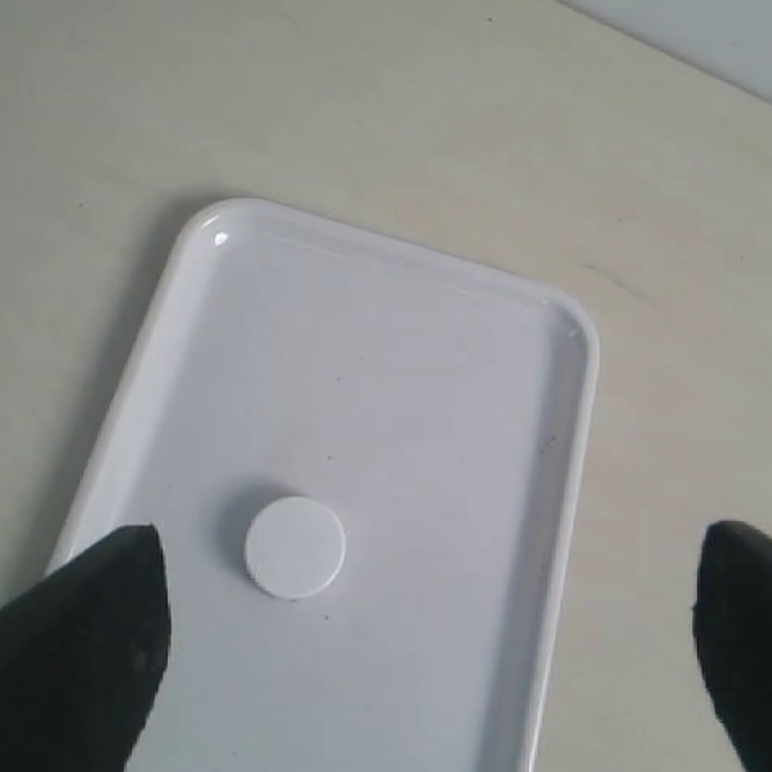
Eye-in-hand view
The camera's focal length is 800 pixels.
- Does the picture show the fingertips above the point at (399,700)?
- Yes.
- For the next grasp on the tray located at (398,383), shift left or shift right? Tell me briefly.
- Looks like left.
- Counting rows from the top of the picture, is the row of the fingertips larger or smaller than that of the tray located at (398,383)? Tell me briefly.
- The row number is larger for the fingertips.
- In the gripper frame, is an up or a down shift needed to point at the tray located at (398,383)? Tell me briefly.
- Move down.
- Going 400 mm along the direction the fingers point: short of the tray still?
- No.
